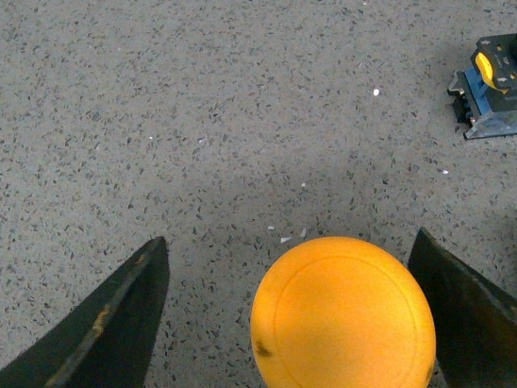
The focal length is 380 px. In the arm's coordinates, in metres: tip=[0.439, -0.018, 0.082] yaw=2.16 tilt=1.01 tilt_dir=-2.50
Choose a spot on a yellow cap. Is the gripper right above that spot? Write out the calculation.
Yellow cap: at (343, 316)
Going straight down, the gripper lands at: (281, 278)
Error right in the picture ≈ 0.010 m
Error up in the picture ≈ -0.022 m
Picture right, in the arm's axes = (cos(yaw), sin(yaw)) = (cos(2.16), sin(2.16)) = (-0.556, 0.831)
Picture up, in the arm's axes = (-sin(yaw), cos(yaw)) = (-0.831, -0.556)
Move = error right × picture right + error up × picture up = 0.010 × (-0.556, 0.831) + (-0.022) × (-0.831, -0.556) = (0.013, 0.021) m
Goal = tip + move = (0.439, -0.018) + (0.013, 0.021) = (0.452, 0.003) m
Distance to move = √(0.013² + 0.021²) = 0.025 m
Lined up (within 0.02 m)? 0.025 ≥ 0.02, so no
